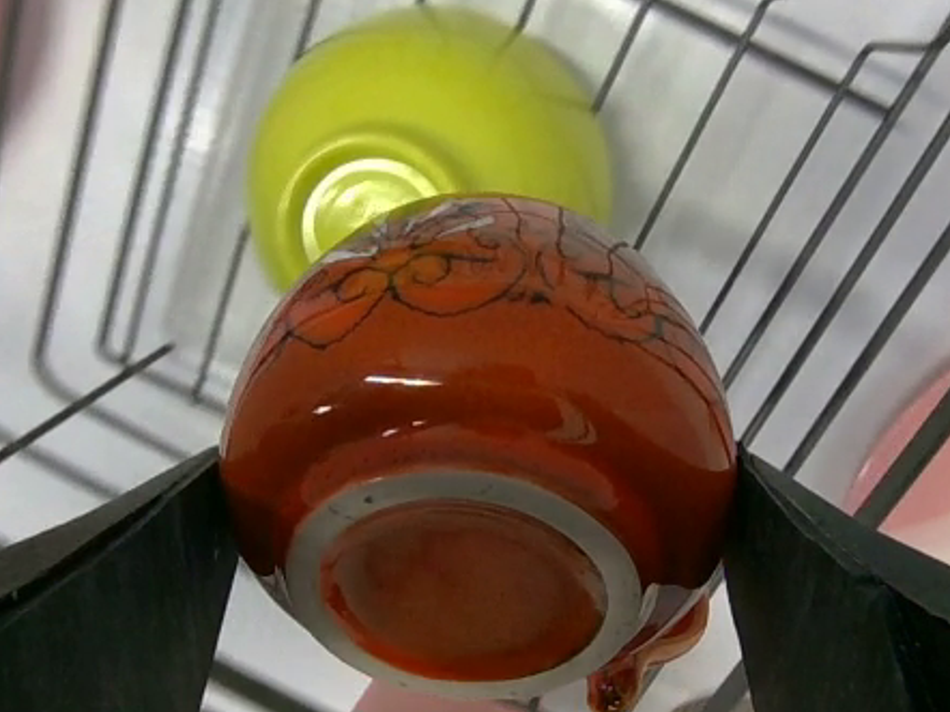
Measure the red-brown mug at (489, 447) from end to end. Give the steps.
Real size ≈ 7.4 cm
Edge pixels: (234, 394), (731, 497)
Size in the image = √((731 − 234)² + (497 − 394)²) = 508 px
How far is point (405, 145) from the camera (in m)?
0.207
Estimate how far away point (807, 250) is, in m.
0.275
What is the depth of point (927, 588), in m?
0.086
